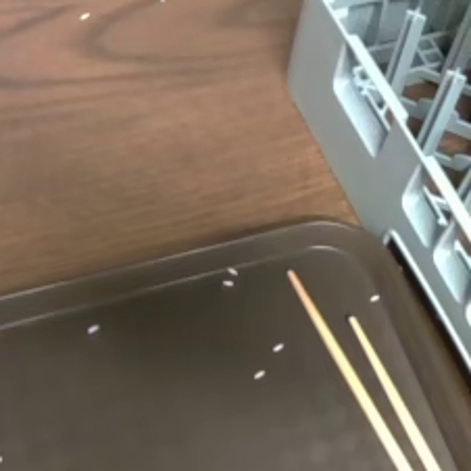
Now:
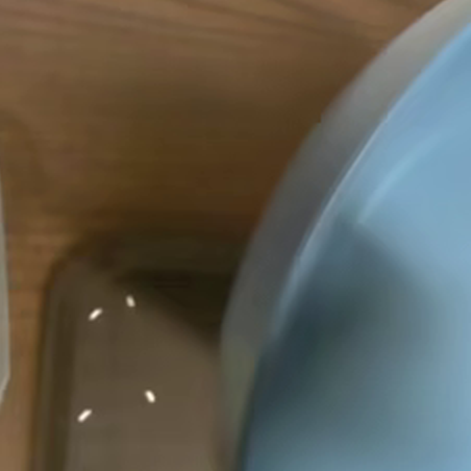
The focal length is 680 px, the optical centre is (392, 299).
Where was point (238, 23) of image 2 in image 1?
[69, 92]
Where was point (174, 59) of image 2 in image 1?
[7, 143]
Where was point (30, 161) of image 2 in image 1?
out of view
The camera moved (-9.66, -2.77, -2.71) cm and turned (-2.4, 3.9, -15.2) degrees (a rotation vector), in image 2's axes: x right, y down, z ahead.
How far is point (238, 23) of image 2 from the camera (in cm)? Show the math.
In image 1: (69, 92)
Lens distortion: small
With the camera's turn undone = (69, 92) rotated by (2.4, -3.9, 15.2) degrees = (79, -35)
Shift in x = 79 - 238 = -159 px
Pixels from centre = 79 - 392 = -313 px
Depth = (focal length × move right - pixels from centre × move ahead) / shift = (680 × (-9.66) - (-313) × (-2.71)) / (-159) = (-6568.8 - 848.23) / (-159) = -7417.03 / (-159) = 46.6 cm
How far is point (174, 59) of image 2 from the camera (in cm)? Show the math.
In image 1: (7, 143)
Lens distortion: small
With the camera's turn undone = (7, 143) rotated by (2.4, -3.9, 15.2) degrees = (0, -1)
Shift in x = 0 - 174 = -174 px
Pixels from centre = 0 - 392 = -392 px
Depth = (focal length × move right - pixels from centre × move ahead) / shift = (680 × (-9.66) - (-392) × (-2.71)) / (-174) = (-6568.8 - 1062.32) / (-174) = -7631.12 / (-174) = 43.9 cm
